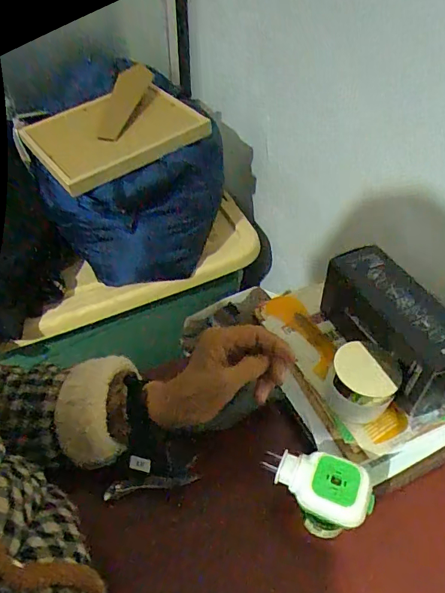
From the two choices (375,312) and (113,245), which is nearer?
(375,312)

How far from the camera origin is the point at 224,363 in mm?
397

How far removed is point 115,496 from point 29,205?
1.956ft

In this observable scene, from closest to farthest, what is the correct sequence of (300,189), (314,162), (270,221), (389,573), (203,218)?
1. (389,573)
2. (203,218)
3. (314,162)
4. (300,189)
5. (270,221)

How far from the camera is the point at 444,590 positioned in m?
0.38

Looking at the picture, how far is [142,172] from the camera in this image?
728 mm

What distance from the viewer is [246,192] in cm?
104.2

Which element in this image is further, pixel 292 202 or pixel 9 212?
pixel 292 202

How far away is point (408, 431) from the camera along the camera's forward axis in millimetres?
431

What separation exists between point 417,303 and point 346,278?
7.8 cm

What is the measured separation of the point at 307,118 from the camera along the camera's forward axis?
0.74 m

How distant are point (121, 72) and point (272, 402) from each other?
0.70 m

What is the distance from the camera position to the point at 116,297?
0.83m

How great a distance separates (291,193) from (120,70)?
0.43 meters

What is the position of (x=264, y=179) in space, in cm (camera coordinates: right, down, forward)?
(9.7, -26.8, 98.4)

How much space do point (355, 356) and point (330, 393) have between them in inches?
2.24

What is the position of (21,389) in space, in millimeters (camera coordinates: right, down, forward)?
(-203, 94, 430)

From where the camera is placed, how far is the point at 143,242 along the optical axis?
786 mm

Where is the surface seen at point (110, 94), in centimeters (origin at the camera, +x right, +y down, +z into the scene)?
(-22.2, -40.1, 85.2)

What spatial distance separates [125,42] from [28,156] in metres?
0.84

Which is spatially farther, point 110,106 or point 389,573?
point 110,106

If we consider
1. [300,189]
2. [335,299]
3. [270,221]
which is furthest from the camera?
[270,221]

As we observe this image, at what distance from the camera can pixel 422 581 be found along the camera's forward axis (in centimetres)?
38.8
